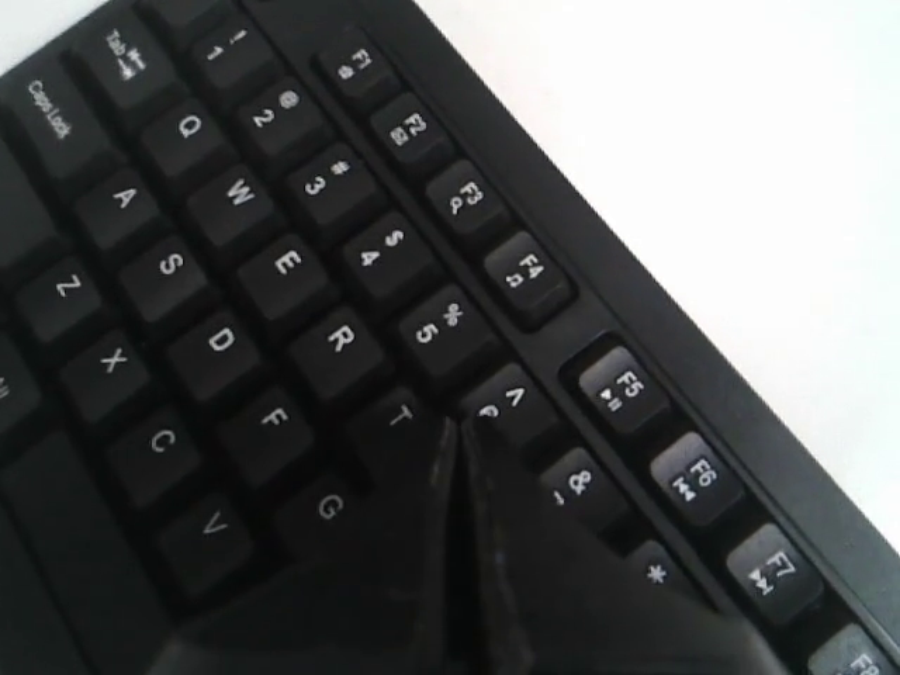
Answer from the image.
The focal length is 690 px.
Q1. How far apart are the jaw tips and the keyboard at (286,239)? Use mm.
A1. 61 mm

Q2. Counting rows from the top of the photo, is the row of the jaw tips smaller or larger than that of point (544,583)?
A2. smaller

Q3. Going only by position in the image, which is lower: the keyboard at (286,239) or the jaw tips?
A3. the jaw tips

